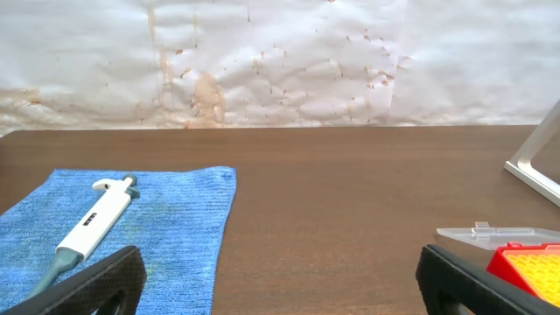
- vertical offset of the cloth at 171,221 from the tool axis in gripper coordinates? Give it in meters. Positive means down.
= 0.154
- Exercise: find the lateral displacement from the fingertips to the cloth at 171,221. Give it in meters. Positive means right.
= -0.140
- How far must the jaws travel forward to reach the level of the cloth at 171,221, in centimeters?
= 20.1
